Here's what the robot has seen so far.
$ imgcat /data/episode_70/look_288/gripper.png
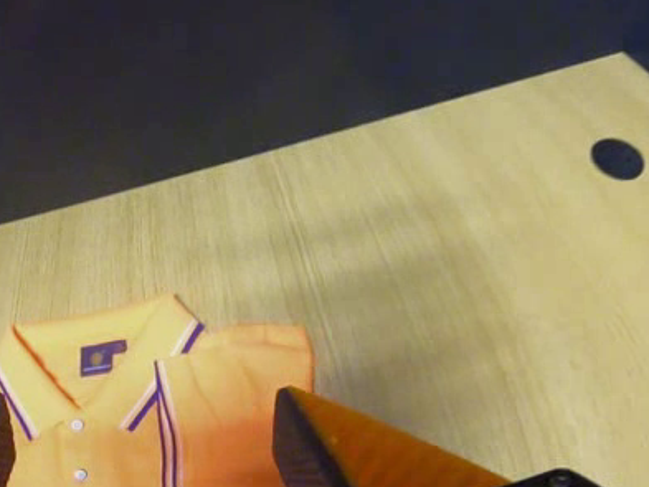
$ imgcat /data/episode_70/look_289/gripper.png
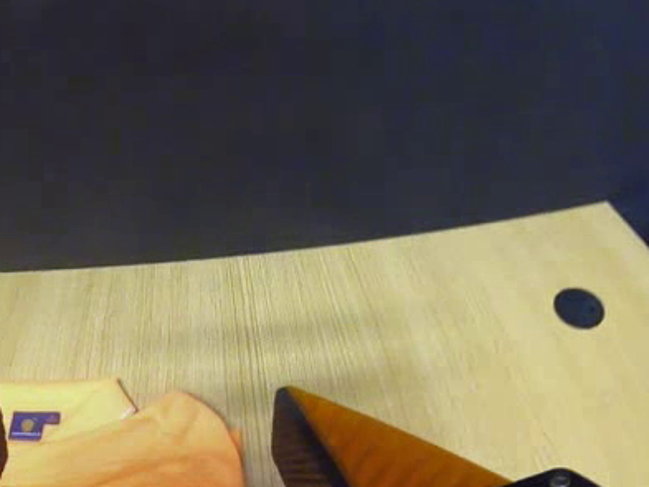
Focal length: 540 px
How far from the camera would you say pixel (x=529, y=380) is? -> From where the picture was taken, pixel (x=529, y=380) is about 43.2 centimetres away.
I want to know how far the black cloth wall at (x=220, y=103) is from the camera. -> Relative to the camera, the black cloth wall at (x=220, y=103) sits at a depth of 38.3 centimetres.
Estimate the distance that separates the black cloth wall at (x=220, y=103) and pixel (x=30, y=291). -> The real-world distance between the black cloth wall at (x=220, y=103) and pixel (x=30, y=291) is approximately 30.1 centimetres.
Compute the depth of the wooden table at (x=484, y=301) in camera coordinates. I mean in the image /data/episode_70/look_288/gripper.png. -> The wooden table at (x=484, y=301) appears at a camera distance of 39.5 centimetres.
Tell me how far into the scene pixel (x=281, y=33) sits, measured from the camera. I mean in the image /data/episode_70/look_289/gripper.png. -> Pixel (x=281, y=33) has a depth from the camera of 34.8 centimetres.
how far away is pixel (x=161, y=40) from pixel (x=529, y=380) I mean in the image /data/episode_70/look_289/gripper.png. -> Pixel (x=529, y=380) and pixel (x=161, y=40) sit about 43.0 centimetres from each other.
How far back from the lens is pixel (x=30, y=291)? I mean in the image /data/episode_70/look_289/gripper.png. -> Measured from the camera, pixel (x=30, y=291) is 48.0 centimetres away.
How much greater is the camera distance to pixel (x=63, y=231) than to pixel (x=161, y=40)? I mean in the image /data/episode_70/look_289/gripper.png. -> Measured from the camera, pixel (x=63, y=231) sits behind pixel (x=161, y=40) by 12.8 centimetres.
